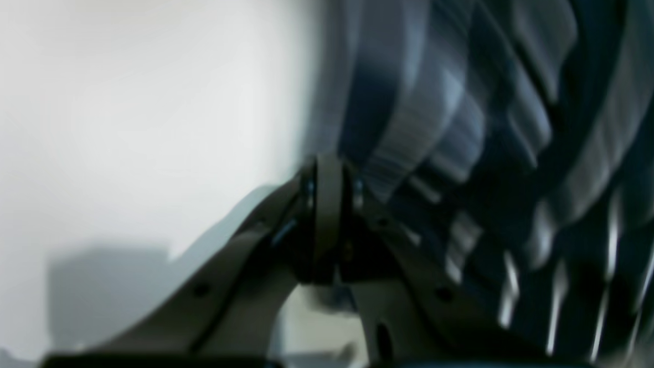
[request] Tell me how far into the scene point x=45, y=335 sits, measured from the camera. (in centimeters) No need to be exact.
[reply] Approximately 13 centimeters.
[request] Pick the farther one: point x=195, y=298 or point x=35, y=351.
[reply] The farther one is point x=35, y=351.
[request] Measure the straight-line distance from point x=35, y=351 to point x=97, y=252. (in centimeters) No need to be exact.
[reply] Just about 5 centimeters.
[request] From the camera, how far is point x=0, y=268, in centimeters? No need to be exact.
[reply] Somewhere near 13 centimeters.
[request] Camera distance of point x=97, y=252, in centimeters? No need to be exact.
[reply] Somewhere near 14 centimeters.
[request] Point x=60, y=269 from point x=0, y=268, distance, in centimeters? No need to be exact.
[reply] Close to 2 centimeters.
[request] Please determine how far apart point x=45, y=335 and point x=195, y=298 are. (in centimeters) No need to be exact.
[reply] Straight line: 13 centimeters.
